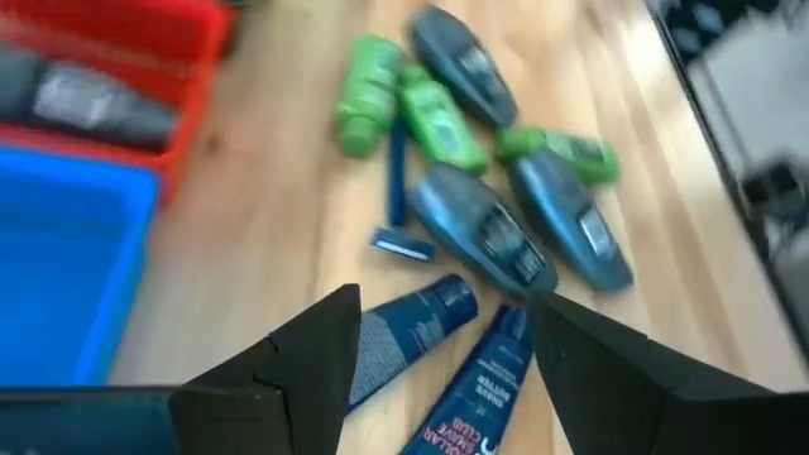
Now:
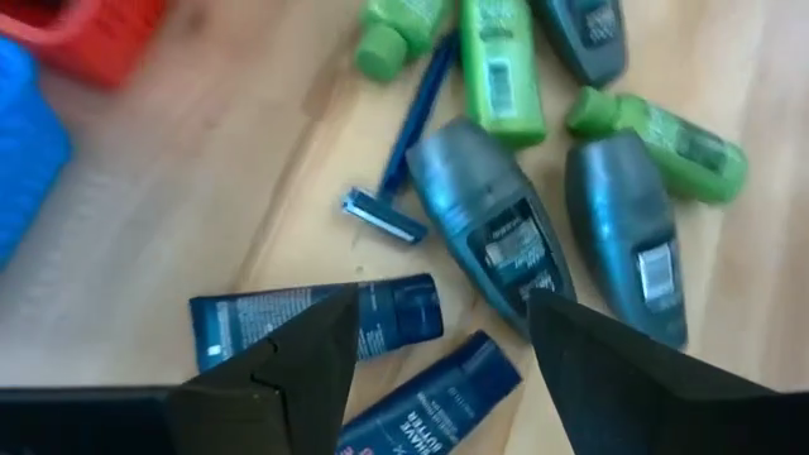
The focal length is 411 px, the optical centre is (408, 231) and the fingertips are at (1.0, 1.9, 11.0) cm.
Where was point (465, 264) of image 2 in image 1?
[473, 259]
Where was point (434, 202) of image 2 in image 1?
[438, 222]
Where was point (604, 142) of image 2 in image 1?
[529, 156]
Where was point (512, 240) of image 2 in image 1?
[498, 234]
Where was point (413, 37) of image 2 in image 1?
[379, 119]
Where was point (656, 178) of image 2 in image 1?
[571, 171]
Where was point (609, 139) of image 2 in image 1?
[532, 154]
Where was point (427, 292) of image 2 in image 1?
[456, 286]
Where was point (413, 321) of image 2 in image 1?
[458, 305]
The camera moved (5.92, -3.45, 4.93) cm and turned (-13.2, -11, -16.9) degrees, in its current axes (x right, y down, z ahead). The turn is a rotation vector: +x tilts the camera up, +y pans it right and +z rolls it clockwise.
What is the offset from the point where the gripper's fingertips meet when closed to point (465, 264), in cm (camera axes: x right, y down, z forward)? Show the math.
In image 1: (473, 259)
Lens distortion: small
Corrected for the turn = (473, 259) rotated by (13.2, 11, 16.9) degrees = (560, 195)
Parallax in x = 560 - 465 = 95 px
Pixels from centre = 560 - 408 = 152 px
Depth = (focal length · move right - pixels from centre · move ahead) / parallax = (411 · 5.92 - 152 · 4.93) / 95 = (2433.12 - 749.36) / 95 = 1683.76 / 95 = 17.7 cm
Right of the camera = (x - centre x) · depth / focal length = (465 - 408) · 17.7 / 411 = 2.5 cm
Down from the camera = (y - centre y) · depth / focal length = (264 - 231) · 17.7 / 411 = 1.4 cm
Offset = (right, down, depth) - fingertips = (2.5, 1.4, 17.7) - (1.0, 1.9, 11.0) = (1.5, -0.5, 6.7) cm
Would the fingertips close on that exact spot? no
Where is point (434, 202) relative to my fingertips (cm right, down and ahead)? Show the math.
In image 1: (438, 222)
Lens distortion: small
Corrected for the turn = (438, 222) rotated by (13.2, 11, 16.9) degrees = (537, 146)
Parallax in x = 537 - 434 = 103 px
Pixels from centre = 537 - 408 = 129 px
Depth = (focal length · move right - pixels from centre · move ahead) / parallax = (411 · 5.92 - 129 · 4.93) / 103 = (2433.12 - 635.97) / 103 = 1797.15 / 103 = 17.4 cm
Right of the camera = (x - centre x) · depth / focal length = (434 - 408) · 17.4 / 411 = 1.1 cm
Down from the camera = (y - centre y) · depth / focal length = (202 - 231) · 17.4 / 411 = -1.2 cm
Offset = (right, down, depth) - fingertips = (1.1, -1.2, 17.4) - (1.0, 1.9, 11.0) = (0.1, -3.1, 6.4) cm
Would the fingertips close on that exact spot? no
